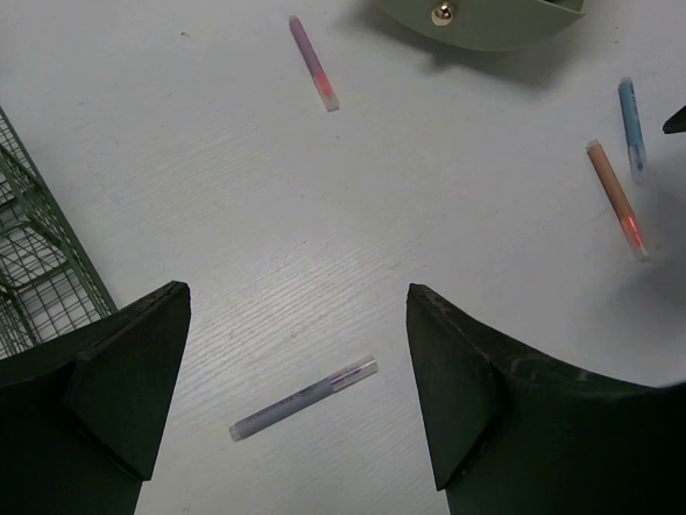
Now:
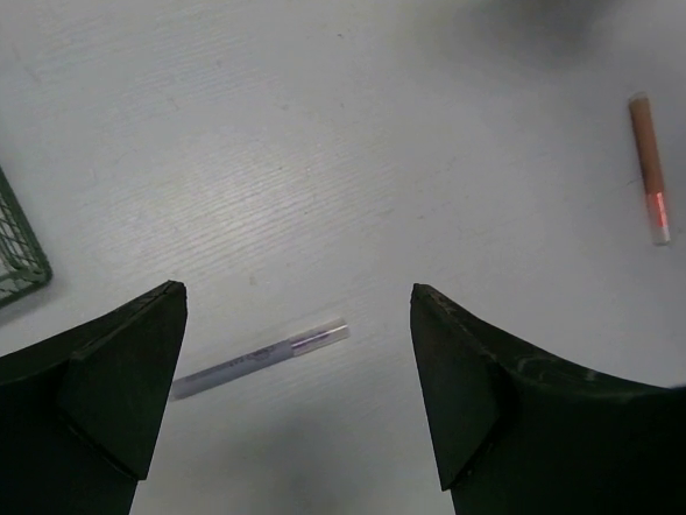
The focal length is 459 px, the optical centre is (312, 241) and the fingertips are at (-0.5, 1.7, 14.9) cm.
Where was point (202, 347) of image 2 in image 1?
[257, 392]
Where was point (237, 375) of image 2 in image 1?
[288, 413]
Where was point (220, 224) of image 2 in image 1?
[262, 291]
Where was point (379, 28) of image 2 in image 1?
[367, 127]
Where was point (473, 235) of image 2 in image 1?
[471, 275]
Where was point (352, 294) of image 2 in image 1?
[376, 335]
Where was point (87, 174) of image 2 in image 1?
[158, 266]
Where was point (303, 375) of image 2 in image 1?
[344, 408]
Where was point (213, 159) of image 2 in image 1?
[251, 242]
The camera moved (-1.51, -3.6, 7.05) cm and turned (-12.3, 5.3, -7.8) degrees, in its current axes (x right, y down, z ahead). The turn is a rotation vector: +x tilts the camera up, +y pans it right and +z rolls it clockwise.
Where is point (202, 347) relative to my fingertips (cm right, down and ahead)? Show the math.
Same point in image 1: (257, 392)
Lens distortion: small
Without the rotation = (257, 392) rotated by (12.3, -5.3, 7.8) degrees = (204, 279)
Disparity in y = 279 − 347 = -68 px
Pixels from centre = 279 − 241 = 38 px
Depth = (focal length × move down − pixels from centre × move ahead) / disparity = (459 × (-3.6) − 38 × 7.05) / (-68) = (-1652.4 − 267.9) / (-68) = -1920.3 / (-68) = 28.2 cm
Right of the camera = (x − centre x) × depth / focal length = (202 − 312) × 28.2 / 459 = -6.8 cm
Down from the camera = (y − centre y) × depth / focal length = (347 − 241) × 28.2 / 459 = 6.5 cm
Offset = (right, down, depth) − fingertips = (-6.8, 6.5, 28.2) − (-0.5, 1.7, 14.9) = (-6.3, 4.8, 13.3) cm
If I closed now, would that point be between the fingertips? no
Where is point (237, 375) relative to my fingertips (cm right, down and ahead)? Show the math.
Same point in image 1: (288, 413)
Lens distortion: small
Without the rotation = (288, 413) rotated by (12.3, -5.3, 7.8) degrees = (232, 302)
Disparity in y = 302 − 375 = -73 px
Pixels from centre = 302 − 241 = 61 px
Depth = (focal length × move down − pixels from centre × move ahead) / disparity = (459 × (-3.6) − 61 × 7.05) / (-73) = (-1652.4 − 430.05) / (-73) = -2082.45 / (-73) = 28.5 cm
Right of the camera = (x − centre x) × depth / focal length = (237 − 312) × 28.5 / 459 = -4.7 cm
Down from the camera = (y − centre y) × depth / focal length = (375 − 241) × 28.5 / 459 = 8.3 cm
Offset = (right, down, depth) − fingertips = (-4.7, 8.3, 28.5) − (-0.5, 1.7, 14.9) = (-4.2, 6.6, 13.6) cm
If I closed now, would that point be between the fingertips? no
